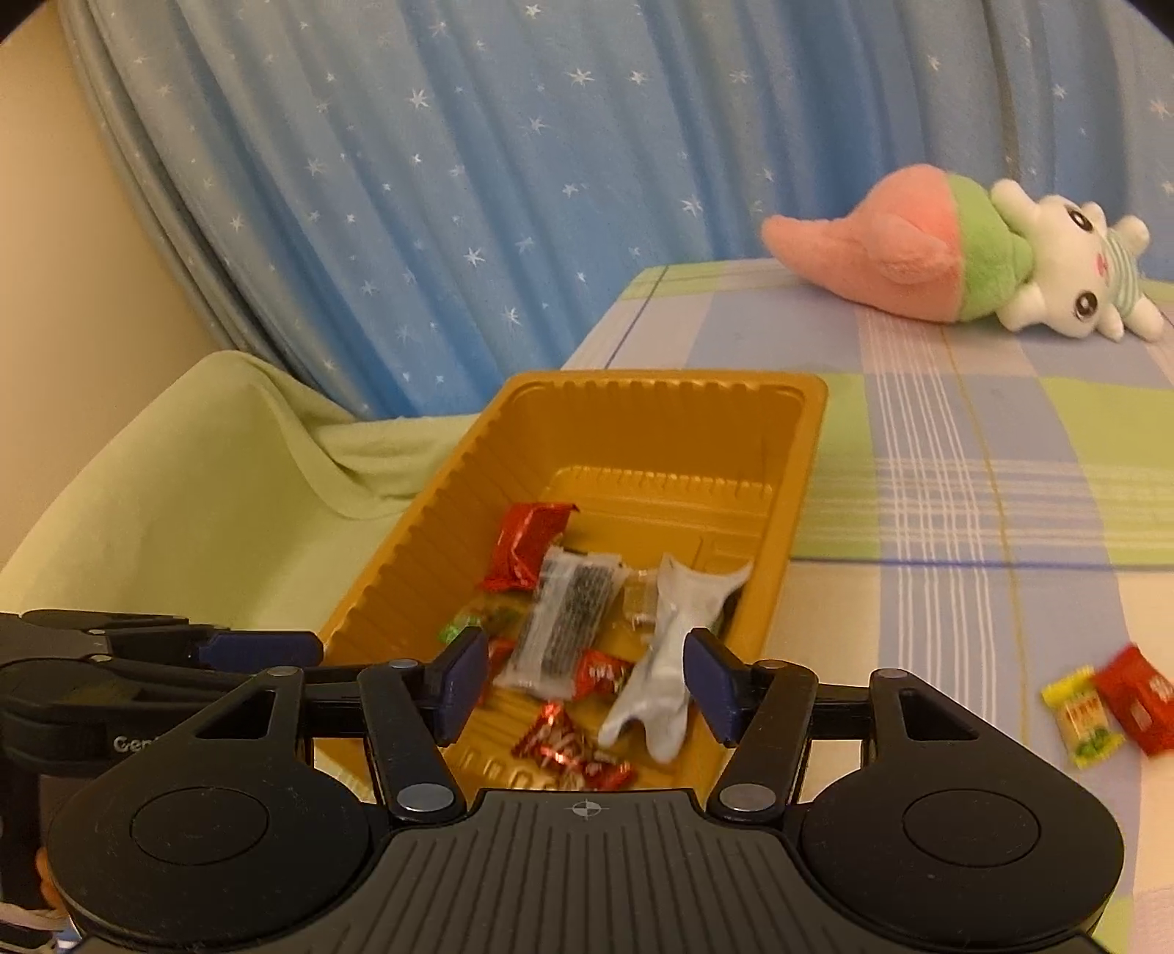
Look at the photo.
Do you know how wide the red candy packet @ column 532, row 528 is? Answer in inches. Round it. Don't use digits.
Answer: One inch
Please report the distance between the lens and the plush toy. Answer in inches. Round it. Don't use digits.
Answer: Twelve inches
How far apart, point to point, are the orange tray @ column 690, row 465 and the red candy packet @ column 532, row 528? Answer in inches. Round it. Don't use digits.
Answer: Four inches
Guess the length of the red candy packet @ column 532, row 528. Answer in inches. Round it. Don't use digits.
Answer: Two inches
